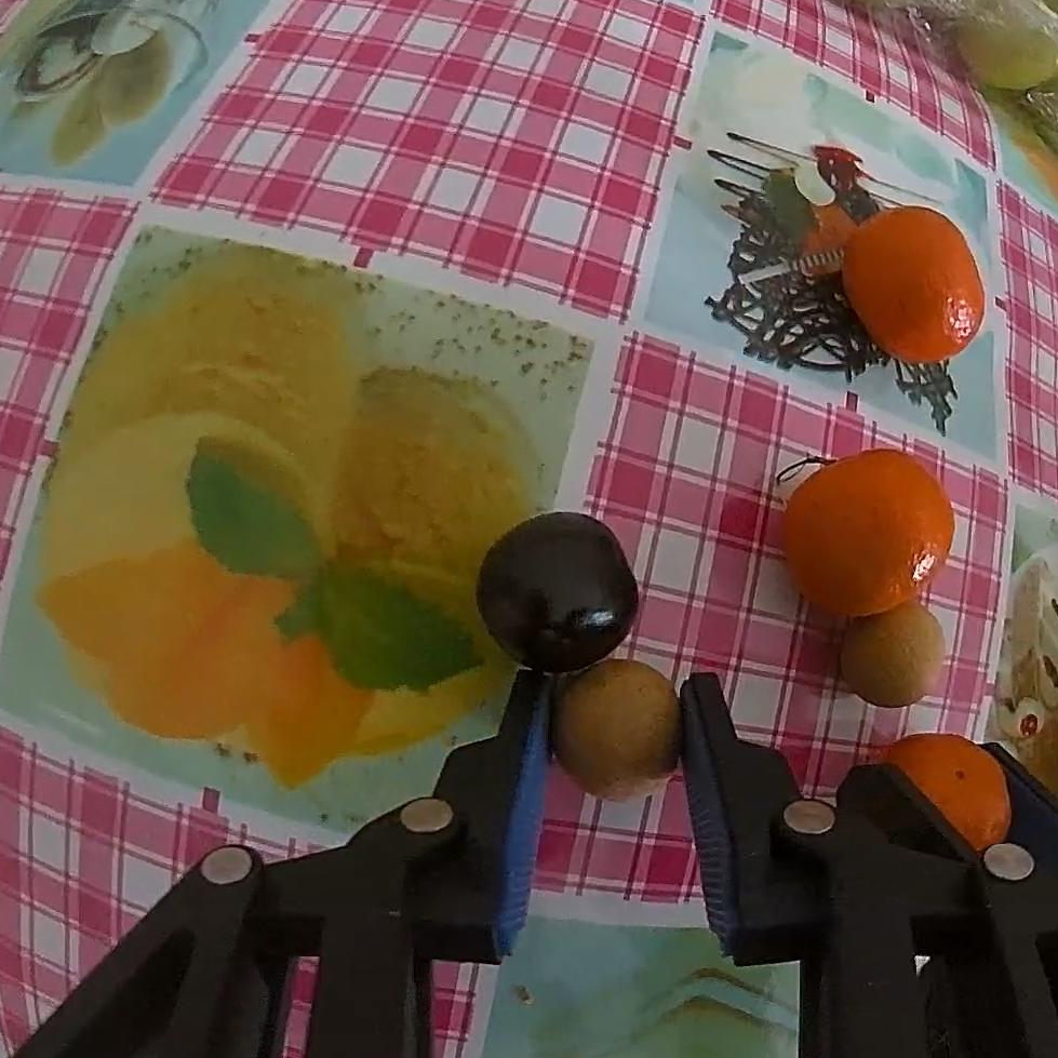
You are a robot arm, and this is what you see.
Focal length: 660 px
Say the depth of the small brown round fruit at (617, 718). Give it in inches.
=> 4.3 inches
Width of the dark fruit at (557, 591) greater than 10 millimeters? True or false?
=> true
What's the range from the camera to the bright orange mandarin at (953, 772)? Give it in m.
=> 0.119 meters
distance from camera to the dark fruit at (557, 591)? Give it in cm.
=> 10.8 centimeters
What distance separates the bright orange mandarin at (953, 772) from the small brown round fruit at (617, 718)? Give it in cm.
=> 7.5 centimeters
